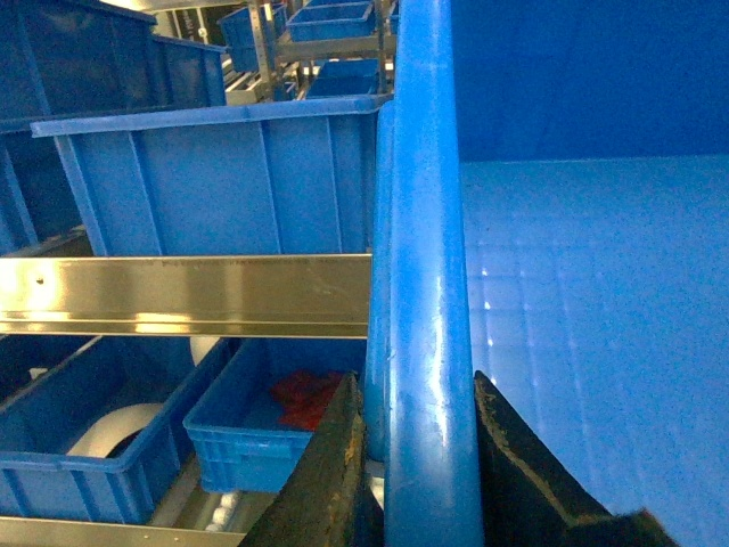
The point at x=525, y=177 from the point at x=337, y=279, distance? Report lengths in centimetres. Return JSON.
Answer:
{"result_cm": 24.6}
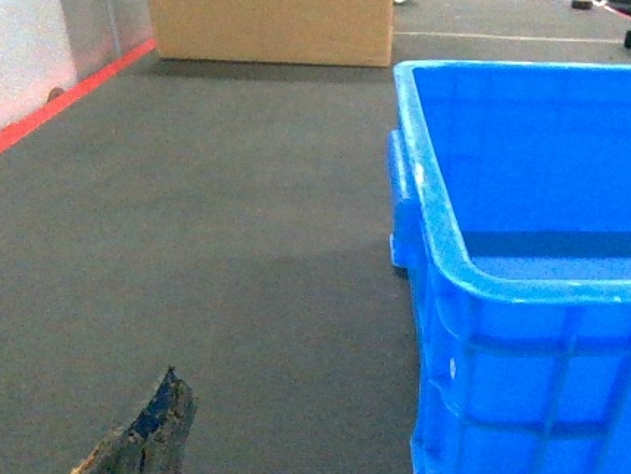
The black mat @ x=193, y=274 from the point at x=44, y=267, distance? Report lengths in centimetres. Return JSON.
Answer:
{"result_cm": 13.5}
